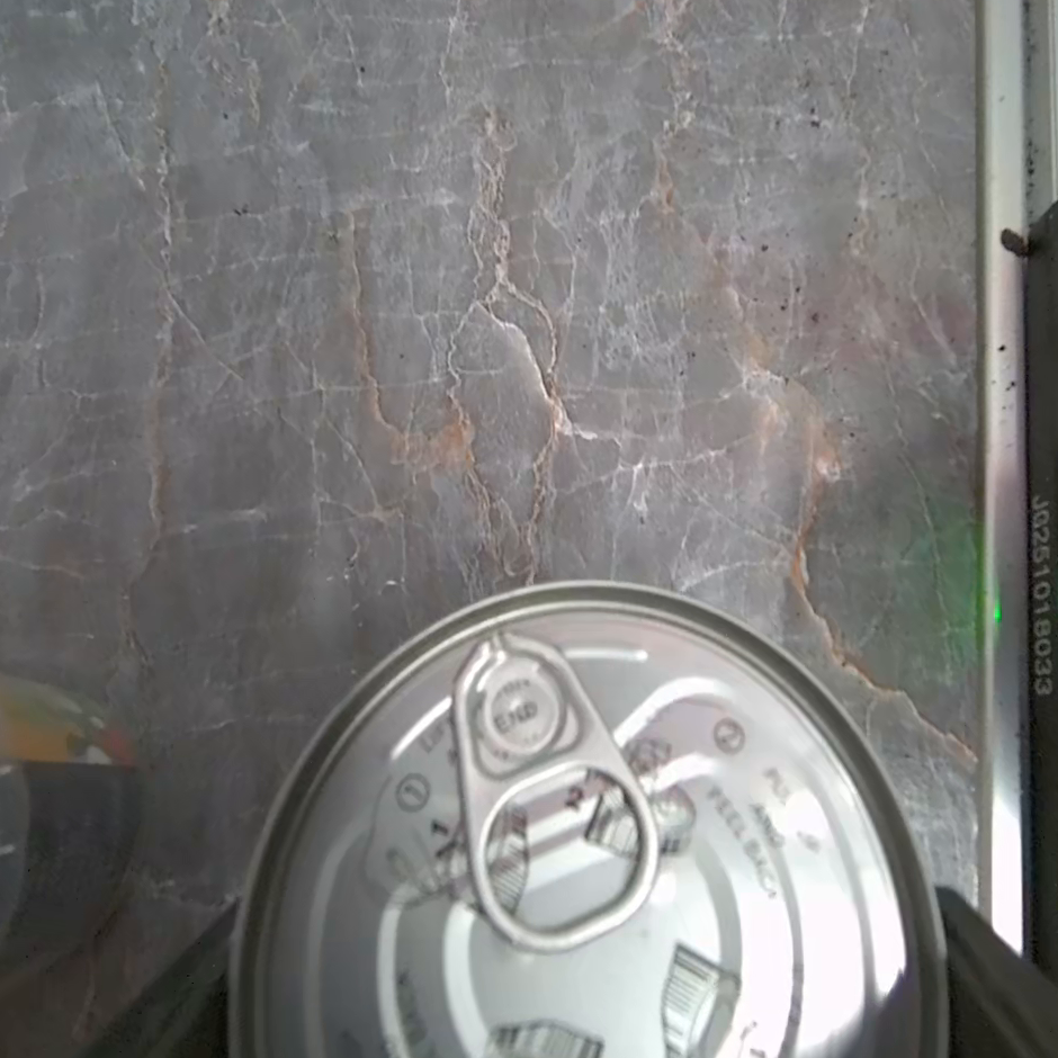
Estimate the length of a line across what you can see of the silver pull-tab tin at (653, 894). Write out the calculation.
True size ≈ 7.1 cm
Opposite edges: (249, 894), (930, 894)
Size in pixels = 930 - 249 = 681 px
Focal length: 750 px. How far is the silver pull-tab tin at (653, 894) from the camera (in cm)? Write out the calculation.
Depth = focal length · true size / size in pixels = 750 · 7.1 / 681 = 7.8 cm
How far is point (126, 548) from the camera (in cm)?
17.6
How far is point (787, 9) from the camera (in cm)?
22.0
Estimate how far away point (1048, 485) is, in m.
0.175
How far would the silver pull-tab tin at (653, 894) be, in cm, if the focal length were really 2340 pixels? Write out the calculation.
Depth = focal length · true size / size in pixels = 2340 · 7.1 / 681 = 24.4 cm
